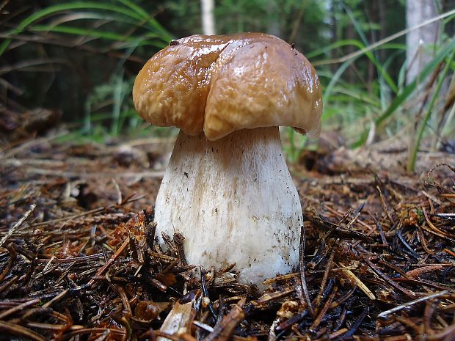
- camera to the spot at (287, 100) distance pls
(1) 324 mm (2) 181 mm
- (2)
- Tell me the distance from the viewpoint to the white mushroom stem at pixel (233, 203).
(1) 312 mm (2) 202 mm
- (2)
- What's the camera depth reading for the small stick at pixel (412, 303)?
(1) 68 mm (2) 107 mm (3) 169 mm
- (3)
